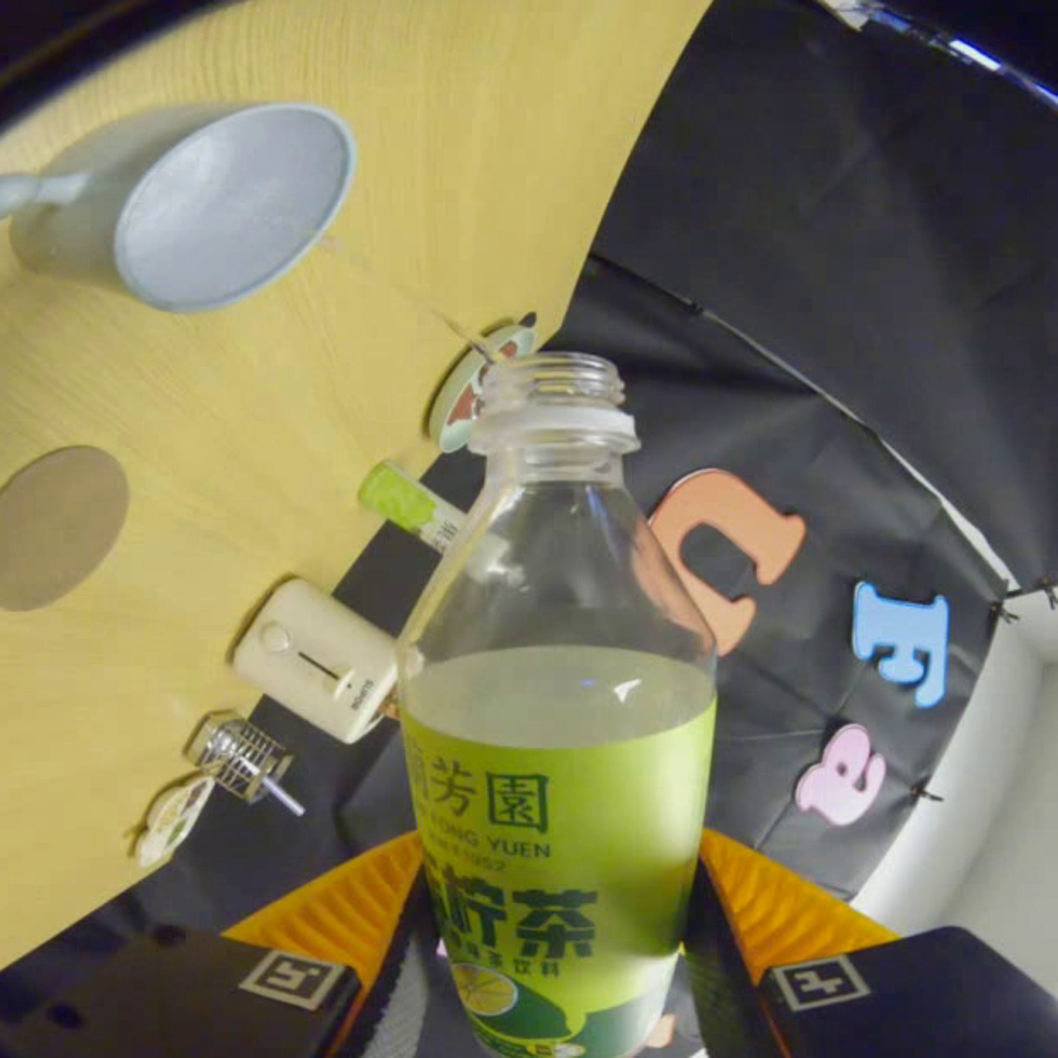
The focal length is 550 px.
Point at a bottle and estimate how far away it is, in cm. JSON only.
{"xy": [557, 643], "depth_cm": 8.7}
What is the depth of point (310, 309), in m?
0.308
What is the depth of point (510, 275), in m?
0.551
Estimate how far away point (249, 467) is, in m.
0.399
